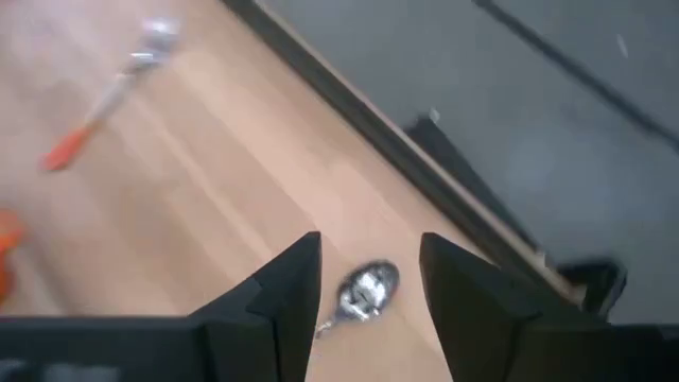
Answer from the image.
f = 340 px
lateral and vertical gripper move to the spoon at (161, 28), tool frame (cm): left by 22.7, then up by 9.5
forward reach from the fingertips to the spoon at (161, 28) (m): 0.352
